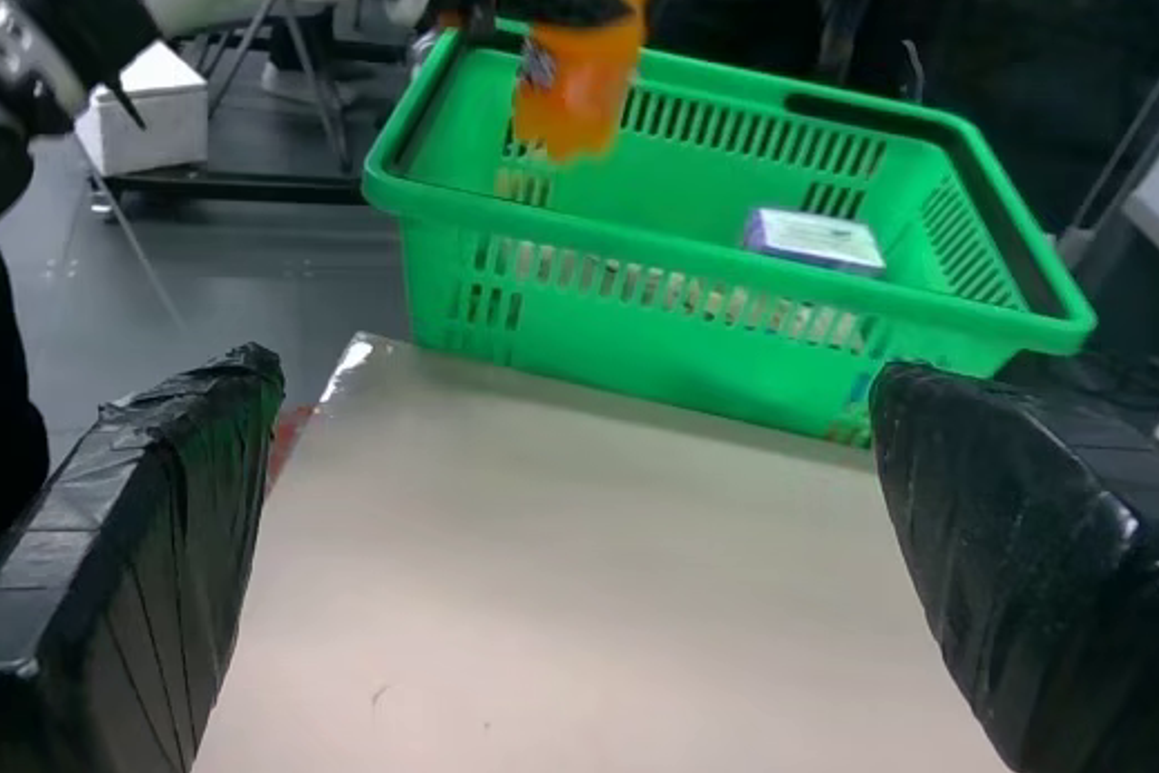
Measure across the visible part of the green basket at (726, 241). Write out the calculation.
Physical size: about 41.4 cm
Opposite edges: (365, 166), (1096, 318)
Apparent size = sqrt((1096 - 365)^2 + (318 - 166)^2) = 747 px
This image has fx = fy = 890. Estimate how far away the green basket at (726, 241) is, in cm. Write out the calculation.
Depth = focal length * physical size / apparent size = 890 * 41.4 / 747 = 49.3 cm
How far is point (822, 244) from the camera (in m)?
0.664
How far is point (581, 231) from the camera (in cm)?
50.3
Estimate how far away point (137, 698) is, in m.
0.064
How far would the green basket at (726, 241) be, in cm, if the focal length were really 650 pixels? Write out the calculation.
Depth = focal length * physical size / apparent size = 650 * 41.4 / 747 = 36.0 cm
